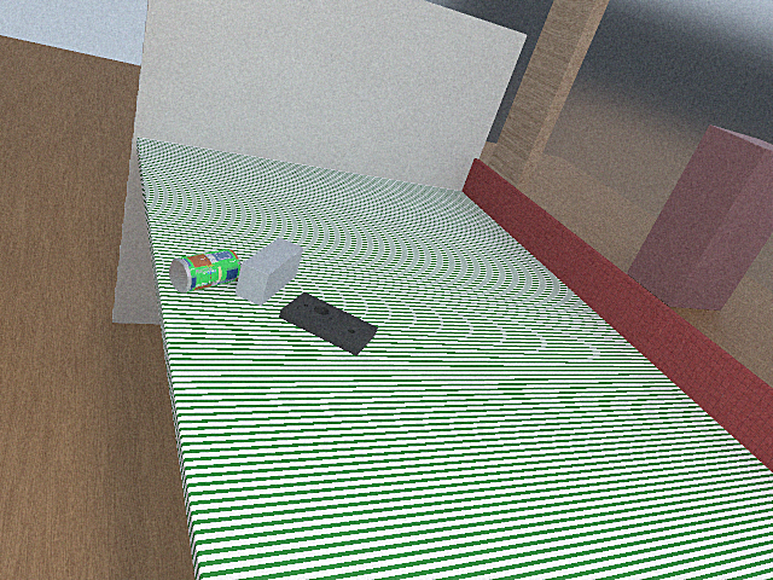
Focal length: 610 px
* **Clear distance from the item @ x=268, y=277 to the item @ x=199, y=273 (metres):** 0.009
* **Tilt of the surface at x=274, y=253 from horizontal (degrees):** 0
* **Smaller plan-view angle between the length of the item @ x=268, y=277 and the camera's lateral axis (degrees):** 73
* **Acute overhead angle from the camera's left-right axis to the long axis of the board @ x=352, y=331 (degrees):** 22
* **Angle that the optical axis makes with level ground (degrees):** 27
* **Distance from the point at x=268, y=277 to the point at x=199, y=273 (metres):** 0.124
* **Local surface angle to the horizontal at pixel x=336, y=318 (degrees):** 0
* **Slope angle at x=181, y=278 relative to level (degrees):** 89
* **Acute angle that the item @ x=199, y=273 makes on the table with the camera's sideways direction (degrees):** 50
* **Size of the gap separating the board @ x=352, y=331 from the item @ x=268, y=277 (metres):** 0.043
